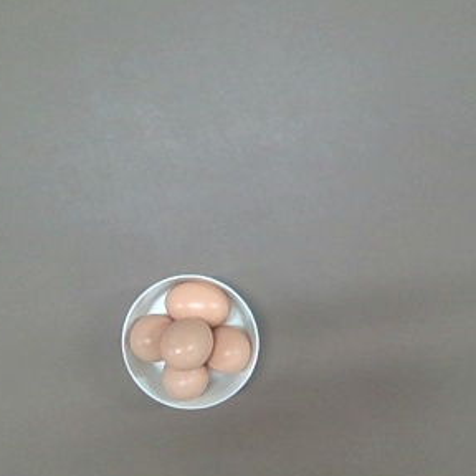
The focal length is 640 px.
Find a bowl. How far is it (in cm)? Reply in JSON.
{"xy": [133, 364], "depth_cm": 56.7}
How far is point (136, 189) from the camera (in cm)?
58.4
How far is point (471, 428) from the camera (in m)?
0.61
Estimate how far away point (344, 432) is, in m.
0.61
